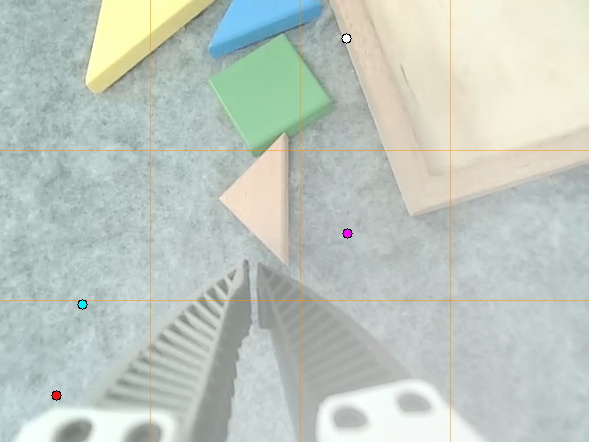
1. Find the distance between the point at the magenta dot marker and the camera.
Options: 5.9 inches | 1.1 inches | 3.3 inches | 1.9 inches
5.9 inches
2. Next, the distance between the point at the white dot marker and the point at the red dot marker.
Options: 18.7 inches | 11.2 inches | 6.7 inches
6.7 inches
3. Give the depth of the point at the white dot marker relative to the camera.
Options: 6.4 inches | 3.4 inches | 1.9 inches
6.4 inches
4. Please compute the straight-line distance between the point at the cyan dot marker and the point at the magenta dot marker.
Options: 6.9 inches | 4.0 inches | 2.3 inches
4.0 inches
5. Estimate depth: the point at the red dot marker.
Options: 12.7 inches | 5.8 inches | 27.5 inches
5.8 inches
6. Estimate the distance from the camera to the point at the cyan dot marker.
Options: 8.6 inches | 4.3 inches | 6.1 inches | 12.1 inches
6.1 inches
